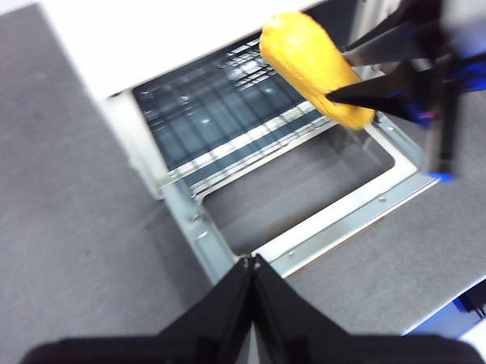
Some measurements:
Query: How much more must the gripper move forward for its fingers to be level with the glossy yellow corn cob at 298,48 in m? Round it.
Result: 0.21
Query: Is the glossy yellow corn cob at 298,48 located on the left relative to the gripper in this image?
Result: No.
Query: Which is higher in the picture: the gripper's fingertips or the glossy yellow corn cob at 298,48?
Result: The glossy yellow corn cob at 298,48.
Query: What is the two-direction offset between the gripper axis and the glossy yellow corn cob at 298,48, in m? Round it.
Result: right 0.04, then up 0.08
